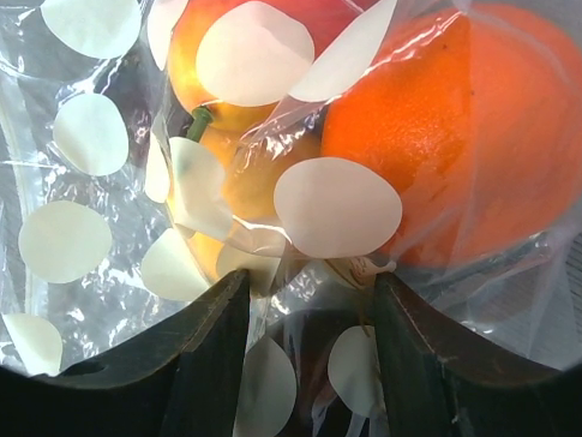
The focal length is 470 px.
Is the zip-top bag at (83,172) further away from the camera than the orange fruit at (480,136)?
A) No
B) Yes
B
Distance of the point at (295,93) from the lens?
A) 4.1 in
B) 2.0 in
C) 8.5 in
A
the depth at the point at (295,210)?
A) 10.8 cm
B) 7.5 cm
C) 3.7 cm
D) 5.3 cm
A
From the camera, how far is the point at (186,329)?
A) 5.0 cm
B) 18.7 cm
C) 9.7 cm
C
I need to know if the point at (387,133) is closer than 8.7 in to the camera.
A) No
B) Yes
B
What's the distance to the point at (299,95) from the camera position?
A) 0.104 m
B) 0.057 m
A
